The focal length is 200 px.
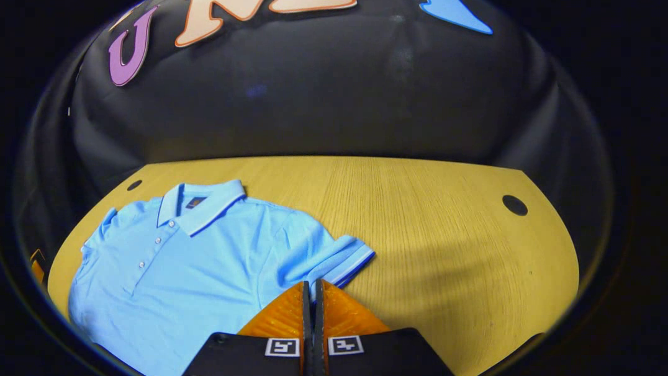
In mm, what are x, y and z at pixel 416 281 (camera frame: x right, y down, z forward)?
(79, 95, 154)

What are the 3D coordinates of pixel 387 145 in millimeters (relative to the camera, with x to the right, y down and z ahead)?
(104, -94, 371)

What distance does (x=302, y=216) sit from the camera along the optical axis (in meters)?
0.230

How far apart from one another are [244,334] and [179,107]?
0.480 metres

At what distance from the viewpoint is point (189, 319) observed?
0.105m

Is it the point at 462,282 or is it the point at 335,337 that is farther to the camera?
the point at 462,282

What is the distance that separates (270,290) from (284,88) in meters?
0.344

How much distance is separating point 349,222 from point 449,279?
133 millimetres

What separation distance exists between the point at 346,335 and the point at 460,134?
1.399 ft

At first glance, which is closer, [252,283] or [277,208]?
[252,283]

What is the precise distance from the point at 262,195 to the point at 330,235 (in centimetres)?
12.9

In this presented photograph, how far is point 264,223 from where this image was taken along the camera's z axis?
0.761ft

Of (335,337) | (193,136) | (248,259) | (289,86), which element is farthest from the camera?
(193,136)

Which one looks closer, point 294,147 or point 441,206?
point 441,206

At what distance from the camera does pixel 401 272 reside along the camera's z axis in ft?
0.537

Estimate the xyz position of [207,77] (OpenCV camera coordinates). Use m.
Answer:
(-0.239, -0.256, 0.274)

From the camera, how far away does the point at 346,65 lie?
278 mm

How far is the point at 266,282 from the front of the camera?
0.153 m

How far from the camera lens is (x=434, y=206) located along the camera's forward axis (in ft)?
0.792

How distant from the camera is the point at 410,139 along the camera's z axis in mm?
358

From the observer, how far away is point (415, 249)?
7.33 inches

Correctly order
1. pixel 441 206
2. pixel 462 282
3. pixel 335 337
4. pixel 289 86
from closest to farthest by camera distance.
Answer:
pixel 335 337 → pixel 462 282 → pixel 441 206 → pixel 289 86

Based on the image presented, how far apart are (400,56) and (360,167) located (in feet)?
0.800
